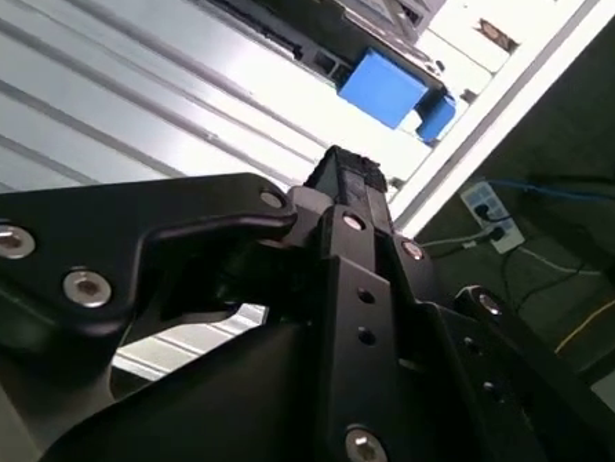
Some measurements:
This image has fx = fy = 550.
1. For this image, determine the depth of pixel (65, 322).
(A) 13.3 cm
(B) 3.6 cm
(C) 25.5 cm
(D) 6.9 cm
D
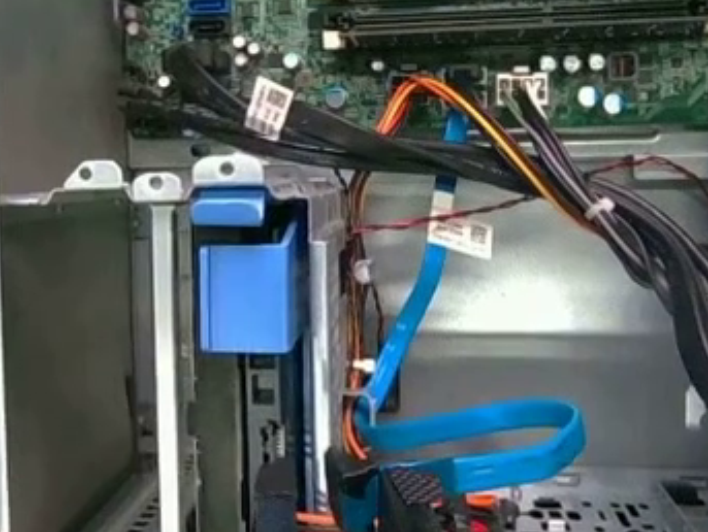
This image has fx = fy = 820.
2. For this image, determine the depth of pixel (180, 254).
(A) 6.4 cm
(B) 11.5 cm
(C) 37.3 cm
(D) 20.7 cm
D
